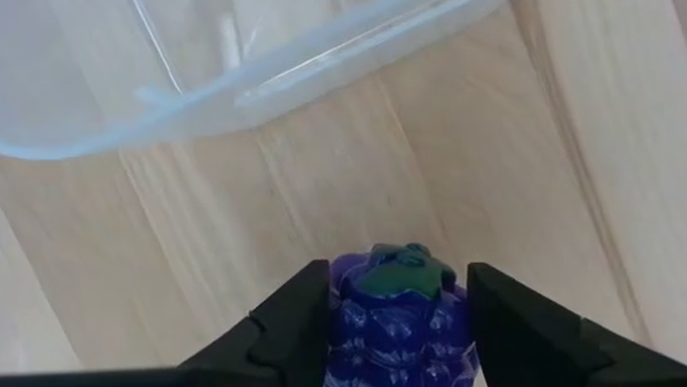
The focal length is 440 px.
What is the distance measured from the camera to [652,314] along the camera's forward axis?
13.8 centimetres

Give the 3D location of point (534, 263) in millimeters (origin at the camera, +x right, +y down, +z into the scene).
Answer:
(64, 23, 141)

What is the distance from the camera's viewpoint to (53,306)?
0.16 meters

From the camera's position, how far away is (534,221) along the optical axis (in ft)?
0.46

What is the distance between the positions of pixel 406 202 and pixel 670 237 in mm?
87

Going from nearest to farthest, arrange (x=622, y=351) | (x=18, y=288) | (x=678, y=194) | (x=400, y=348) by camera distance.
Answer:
(x=622, y=351) → (x=400, y=348) → (x=678, y=194) → (x=18, y=288)

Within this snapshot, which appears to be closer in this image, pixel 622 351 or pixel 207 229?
pixel 622 351

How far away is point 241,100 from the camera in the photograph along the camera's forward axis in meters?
0.15

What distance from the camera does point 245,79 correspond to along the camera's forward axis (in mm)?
145

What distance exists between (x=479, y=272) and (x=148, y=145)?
0.376 feet

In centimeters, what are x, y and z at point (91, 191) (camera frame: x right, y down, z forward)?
(-8.6, -0.1, 15.4)

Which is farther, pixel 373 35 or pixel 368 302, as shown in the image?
pixel 373 35

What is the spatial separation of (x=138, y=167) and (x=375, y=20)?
0.09 meters

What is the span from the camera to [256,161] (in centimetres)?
14.7

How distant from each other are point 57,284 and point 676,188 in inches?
8.36

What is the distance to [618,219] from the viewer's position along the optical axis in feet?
0.45

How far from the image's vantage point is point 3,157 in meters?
0.16

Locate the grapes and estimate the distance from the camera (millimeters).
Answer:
[396, 347], 93 millimeters
